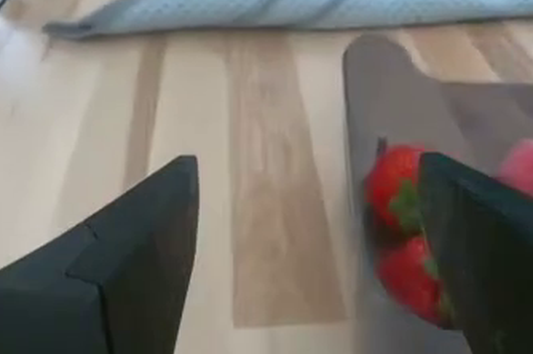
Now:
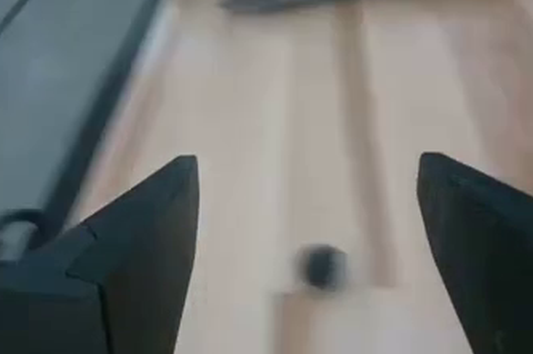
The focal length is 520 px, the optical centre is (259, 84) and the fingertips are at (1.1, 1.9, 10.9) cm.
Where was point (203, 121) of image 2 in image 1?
[5, 132]
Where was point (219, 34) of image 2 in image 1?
[38, 55]
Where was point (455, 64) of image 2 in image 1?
[228, 102]
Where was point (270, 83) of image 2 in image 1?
[73, 104]
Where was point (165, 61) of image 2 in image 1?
out of view
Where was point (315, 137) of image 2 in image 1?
[100, 153]
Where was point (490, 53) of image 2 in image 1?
[258, 96]
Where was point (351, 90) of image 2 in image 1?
[141, 116]
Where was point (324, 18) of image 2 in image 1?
[135, 52]
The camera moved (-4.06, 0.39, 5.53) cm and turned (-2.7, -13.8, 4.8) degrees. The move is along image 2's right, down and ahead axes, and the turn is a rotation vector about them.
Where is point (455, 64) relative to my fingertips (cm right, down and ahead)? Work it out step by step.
Same point in image 1: (228, 102)
Lens distortion: small
Without the rotation = (228, 102) rotated by (2.7, 13.8, -4.8) degrees = (355, 75)
Parallax in x = 355 - 455 = -100 px
Pixels from centre = 355 - 259 = 96 px
Depth = (focal length * move right - pixels from centre * move ahead) / parallax = (520 * (-4.06) - 96 * 5.53) / (-100) = (-2111.2 - 530.88) / (-100) = -2642.08 / (-100) = 26.4 cm
Right of the camera = (x - centre x) * depth / focal length = (455 - 259) * 26.4 / 520 = 10.0 cm
Down from the camera = (y - centre y) * depth / focal length = (64 - 84) * 26.4 / 520 = -1.0 cm
Offset = (right, down, depth) - fingertips = (10.0, -1.0, 26.4) - (1.1, 1.9, 10.9) = (8.9, -2.9, 15.5) cm
Between the fingers? no
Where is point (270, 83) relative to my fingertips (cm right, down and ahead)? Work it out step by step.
Same point in image 1: (73, 104)
Lens distortion: small
Without the rotation = (73, 104) rotated by (2.7, 13.8, -4.8) degrees = (207, 89)
Parallax in x = 207 - 270 = -63 px
Pixels from centre = 207 - 259 = -52 px
Depth = (focal length * move right - pixels from centre * move ahead) / parallax = (520 * (-4.06) - (-52) * 5.53) / (-63) = (-2111.2 - (-287.56)) / (-63) = -1823.64 / (-63) = 28.9 cm
Right of the camera = (x - centre x) * depth / focal length = (270 - 259) * 28.9 / 520 = 0.6 cm
Down from the camera = (y - centre y) * depth / focal length = (83 - 84) * 28.9 / 520 = -0.1 cm
Offset = (right, down, depth) - fingertips = (0.6, -0.1, 28.9) - (1.1, 1.9, 10.9) = (-0.5, -2.0, 18.0) cm
Between the fingers? no
